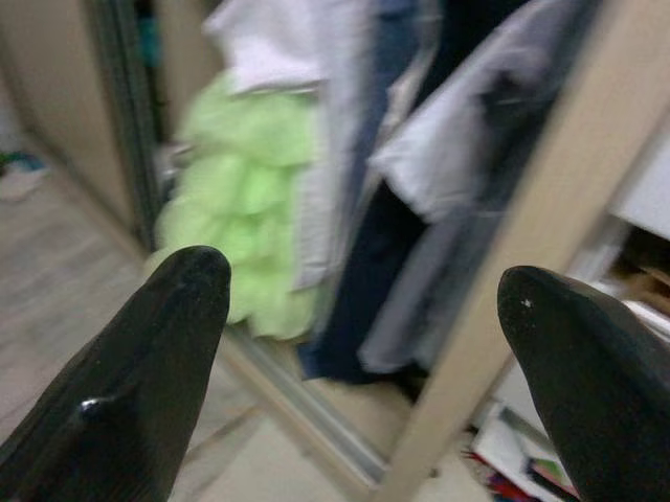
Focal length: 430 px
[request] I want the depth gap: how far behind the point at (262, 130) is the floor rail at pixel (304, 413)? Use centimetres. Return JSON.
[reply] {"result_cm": 21.8}
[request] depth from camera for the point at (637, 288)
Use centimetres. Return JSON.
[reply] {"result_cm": 50.2}
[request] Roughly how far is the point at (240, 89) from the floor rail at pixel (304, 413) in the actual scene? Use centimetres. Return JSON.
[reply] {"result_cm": 55.0}
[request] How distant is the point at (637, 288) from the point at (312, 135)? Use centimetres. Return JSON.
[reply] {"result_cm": 43.6}
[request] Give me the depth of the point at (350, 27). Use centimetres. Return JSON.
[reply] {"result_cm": 48.7}
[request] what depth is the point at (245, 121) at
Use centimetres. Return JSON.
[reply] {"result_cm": 54.6}
